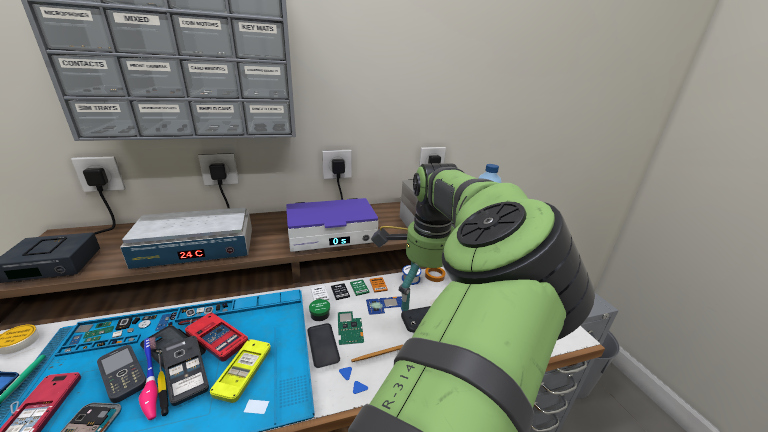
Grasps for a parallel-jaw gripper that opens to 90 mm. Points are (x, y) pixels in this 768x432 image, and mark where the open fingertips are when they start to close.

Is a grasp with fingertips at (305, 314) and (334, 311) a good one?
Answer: Yes

